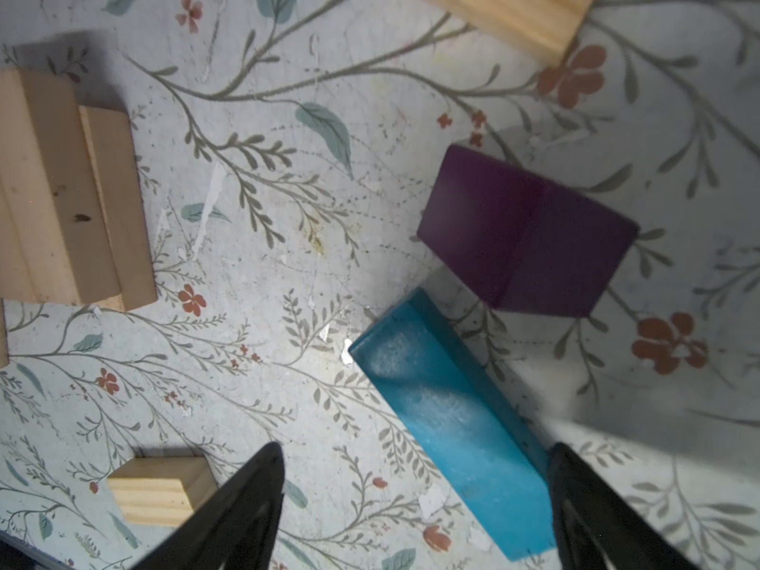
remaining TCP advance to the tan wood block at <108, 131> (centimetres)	7.2
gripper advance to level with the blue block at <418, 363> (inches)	0.7
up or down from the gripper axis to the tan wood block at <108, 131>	up
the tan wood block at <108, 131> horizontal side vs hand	left
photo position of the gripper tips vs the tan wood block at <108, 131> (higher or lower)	lower
